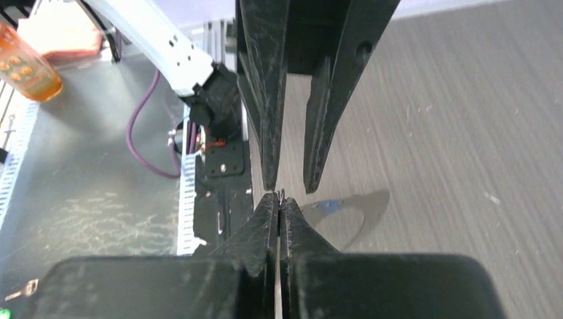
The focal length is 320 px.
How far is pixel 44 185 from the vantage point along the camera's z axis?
0.600m

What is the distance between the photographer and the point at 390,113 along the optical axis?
1.883 ft

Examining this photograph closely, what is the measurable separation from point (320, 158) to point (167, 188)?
455 millimetres

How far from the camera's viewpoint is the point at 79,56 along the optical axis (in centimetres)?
75.3

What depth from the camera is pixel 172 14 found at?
741 mm

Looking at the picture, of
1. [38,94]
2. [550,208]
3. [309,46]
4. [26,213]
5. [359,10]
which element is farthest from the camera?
[38,94]

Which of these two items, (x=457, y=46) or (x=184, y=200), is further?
(x=457, y=46)

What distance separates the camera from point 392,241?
1.535 feet

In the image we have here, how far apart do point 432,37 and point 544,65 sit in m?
0.208

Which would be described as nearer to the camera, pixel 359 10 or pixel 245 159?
pixel 359 10

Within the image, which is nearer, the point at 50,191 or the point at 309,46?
the point at 309,46

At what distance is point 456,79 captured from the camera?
1.934 feet

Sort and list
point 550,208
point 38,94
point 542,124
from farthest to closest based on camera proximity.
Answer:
point 38,94 > point 542,124 > point 550,208

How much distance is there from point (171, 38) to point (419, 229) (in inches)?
17.69

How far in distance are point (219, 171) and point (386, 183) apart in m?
0.284

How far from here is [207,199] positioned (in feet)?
1.766

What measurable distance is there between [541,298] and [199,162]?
55.4cm

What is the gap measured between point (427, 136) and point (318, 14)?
45.4cm

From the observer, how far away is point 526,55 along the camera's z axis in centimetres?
59.5

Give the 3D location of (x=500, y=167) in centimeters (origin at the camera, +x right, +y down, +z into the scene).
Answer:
(35.4, 1.4, 49.8)

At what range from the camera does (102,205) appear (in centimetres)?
56.2

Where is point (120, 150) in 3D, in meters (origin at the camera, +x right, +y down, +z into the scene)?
(-0.313, -0.018, 0.616)

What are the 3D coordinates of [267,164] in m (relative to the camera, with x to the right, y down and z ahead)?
(-0.007, 0.003, 0.166)
